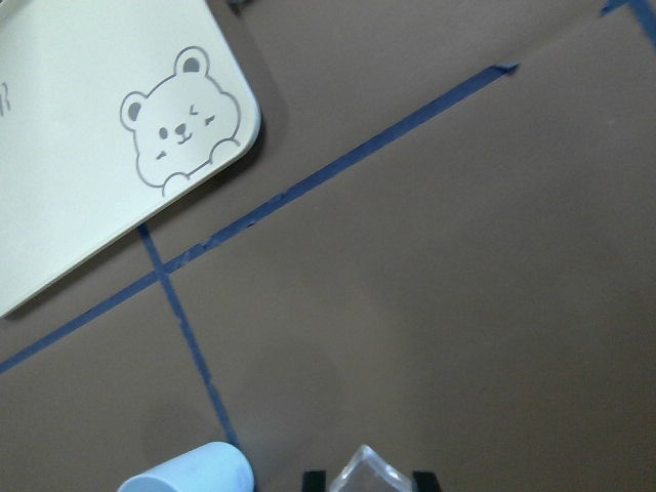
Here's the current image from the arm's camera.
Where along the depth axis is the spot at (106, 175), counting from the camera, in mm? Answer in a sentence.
The estimated depth of the spot at (106, 175) from the camera is 429 millimeters.
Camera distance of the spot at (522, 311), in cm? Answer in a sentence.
From the viewpoint of this photo, the spot at (522, 311) is 30.7 centimeters away.
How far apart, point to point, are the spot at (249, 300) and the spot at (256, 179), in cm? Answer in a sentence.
The vector from the spot at (249, 300) to the spot at (256, 179) has a length of 9.7 centimeters.
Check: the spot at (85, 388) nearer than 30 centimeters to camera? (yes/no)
no
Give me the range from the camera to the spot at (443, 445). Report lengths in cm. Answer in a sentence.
Relative to the camera, the spot at (443, 445) sits at a depth of 32.7 centimeters.
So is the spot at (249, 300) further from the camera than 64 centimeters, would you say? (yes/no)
no
